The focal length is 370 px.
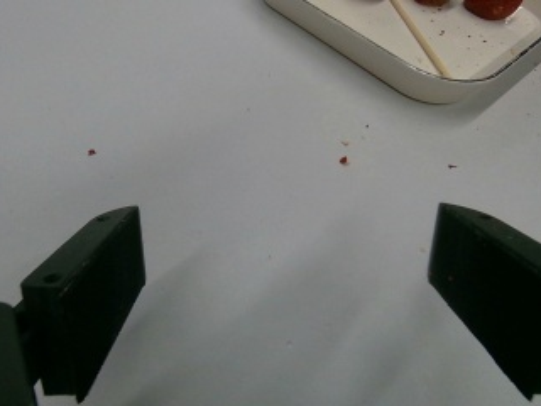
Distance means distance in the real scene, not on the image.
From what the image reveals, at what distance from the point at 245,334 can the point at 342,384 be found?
3.0 centimetres

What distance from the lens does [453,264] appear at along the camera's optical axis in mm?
89

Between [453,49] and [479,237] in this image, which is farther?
[453,49]

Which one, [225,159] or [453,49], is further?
[453,49]

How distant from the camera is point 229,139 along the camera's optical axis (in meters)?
0.152

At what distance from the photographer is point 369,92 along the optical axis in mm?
181

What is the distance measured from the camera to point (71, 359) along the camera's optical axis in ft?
0.200

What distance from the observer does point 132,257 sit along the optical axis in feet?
0.283

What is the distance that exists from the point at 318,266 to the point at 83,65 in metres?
0.143

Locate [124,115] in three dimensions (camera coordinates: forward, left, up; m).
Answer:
(0.153, 0.063, 0.037)

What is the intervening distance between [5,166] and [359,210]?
5.30 inches

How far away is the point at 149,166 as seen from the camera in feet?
0.457

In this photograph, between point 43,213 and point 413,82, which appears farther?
point 413,82

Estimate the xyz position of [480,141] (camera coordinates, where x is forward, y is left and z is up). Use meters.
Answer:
(0.170, -0.094, 0.028)

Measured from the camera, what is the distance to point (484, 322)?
0.081 metres

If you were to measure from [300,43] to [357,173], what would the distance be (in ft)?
0.295

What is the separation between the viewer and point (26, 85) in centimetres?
15.6
